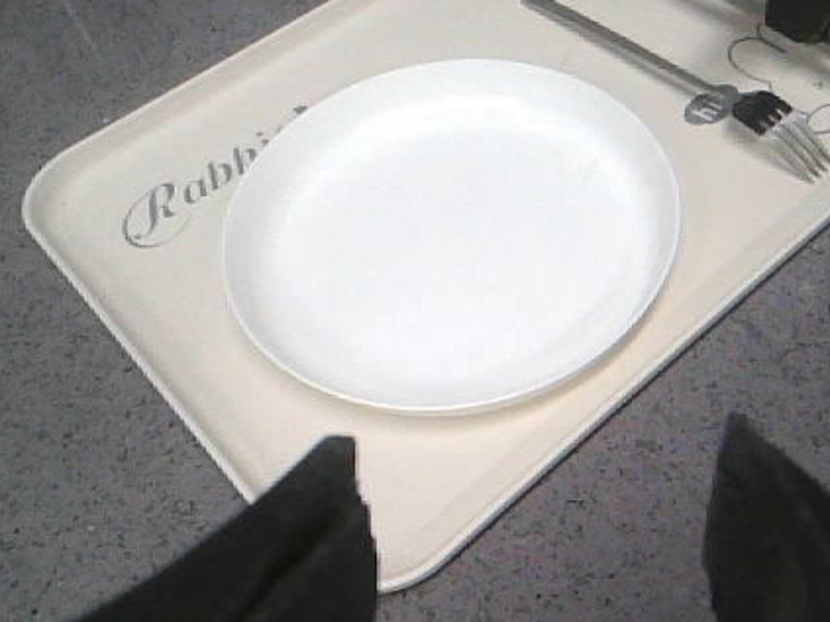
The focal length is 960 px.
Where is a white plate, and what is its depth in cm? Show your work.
Pixel: (454, 230)
Opposite edges: (224, 237), (675, 237)
Apparent size = 675 − 224 = 451 px
Real size ≈ 18.1 cm
Distance from the camera = focal length × real size ÷ apparent size = 960 × 18.1 ÷ 451 = 38.5 cm
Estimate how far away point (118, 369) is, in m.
0.375
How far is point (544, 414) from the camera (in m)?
0.349
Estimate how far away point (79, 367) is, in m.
0.377
